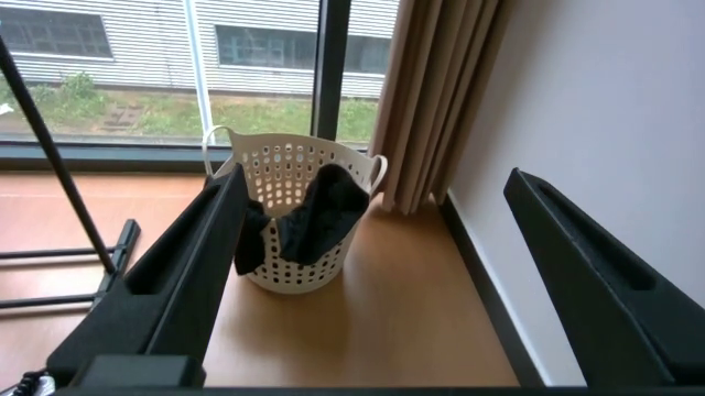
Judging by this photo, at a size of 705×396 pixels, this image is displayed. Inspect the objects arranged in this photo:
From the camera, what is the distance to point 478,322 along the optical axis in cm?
100.1

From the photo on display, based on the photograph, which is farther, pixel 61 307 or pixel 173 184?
pixel 173 184

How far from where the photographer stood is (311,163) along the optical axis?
1043 mm

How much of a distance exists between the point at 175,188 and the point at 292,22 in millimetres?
712

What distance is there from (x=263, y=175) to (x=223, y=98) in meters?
0.390

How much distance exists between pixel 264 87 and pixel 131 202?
613mm

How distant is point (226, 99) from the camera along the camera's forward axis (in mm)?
1228

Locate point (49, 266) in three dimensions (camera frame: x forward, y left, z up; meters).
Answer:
(0.995, 0.849, -0.188)

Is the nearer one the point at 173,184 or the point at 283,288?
the point at 283,288

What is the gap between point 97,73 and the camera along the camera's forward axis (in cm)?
110.6

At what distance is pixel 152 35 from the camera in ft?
3.466

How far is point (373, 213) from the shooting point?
4.356 ft

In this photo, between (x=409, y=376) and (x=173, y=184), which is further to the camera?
(x=173, y=184)

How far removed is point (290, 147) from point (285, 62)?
0.375 m

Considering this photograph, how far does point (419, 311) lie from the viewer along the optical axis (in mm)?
1011

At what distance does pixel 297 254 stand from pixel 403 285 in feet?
1.513

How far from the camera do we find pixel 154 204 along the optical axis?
1.237 m

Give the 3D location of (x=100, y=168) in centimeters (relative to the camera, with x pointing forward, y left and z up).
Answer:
(126.6, 89.3, 11.2)

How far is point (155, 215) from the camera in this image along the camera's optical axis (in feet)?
3.945

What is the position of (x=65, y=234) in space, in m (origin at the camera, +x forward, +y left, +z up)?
(1.097, 0.885, -0.108)

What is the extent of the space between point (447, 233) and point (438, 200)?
12.9 cm
